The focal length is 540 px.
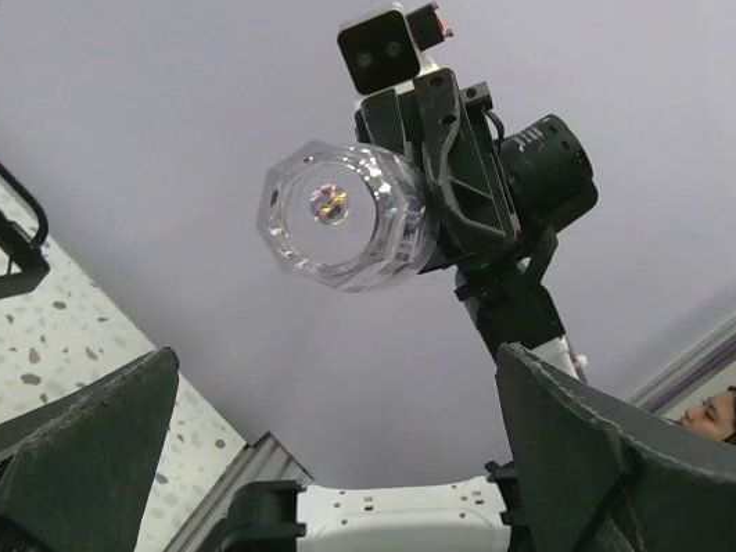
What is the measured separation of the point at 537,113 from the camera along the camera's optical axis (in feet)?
2.178

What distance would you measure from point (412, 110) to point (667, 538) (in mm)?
249

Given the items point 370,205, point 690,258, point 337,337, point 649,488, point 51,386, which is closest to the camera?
point 649,488

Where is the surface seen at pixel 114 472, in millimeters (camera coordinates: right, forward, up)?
(-52, 109, -40)

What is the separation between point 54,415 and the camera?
0.318ft

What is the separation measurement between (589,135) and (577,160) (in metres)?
0.360

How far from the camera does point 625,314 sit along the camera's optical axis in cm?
68.6

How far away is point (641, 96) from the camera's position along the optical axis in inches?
25.12

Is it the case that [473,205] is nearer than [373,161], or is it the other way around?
[373,161]

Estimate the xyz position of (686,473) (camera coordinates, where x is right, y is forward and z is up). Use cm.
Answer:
(3.9, 6.6, -2.4)

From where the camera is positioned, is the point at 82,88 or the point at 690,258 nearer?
the point at 690,258

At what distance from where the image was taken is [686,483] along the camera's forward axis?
2.56 inches

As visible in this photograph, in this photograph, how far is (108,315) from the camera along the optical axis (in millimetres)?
744

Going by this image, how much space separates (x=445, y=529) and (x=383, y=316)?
325 mm

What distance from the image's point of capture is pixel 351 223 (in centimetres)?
16.6

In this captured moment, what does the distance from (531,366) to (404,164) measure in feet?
0.320

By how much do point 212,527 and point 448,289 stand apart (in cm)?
41.0

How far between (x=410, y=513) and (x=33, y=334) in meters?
0.468

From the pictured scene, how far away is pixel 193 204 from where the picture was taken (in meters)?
0.780

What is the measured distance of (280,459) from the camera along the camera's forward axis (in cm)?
79.1

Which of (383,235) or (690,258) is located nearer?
(383,235)

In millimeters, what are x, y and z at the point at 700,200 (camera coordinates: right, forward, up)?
(402, 646, 91)

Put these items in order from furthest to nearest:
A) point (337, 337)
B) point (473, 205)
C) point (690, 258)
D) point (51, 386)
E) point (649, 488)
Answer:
point (337, 337), point (690, 258), point (51, 386), point (473, 205), point (649, 488)
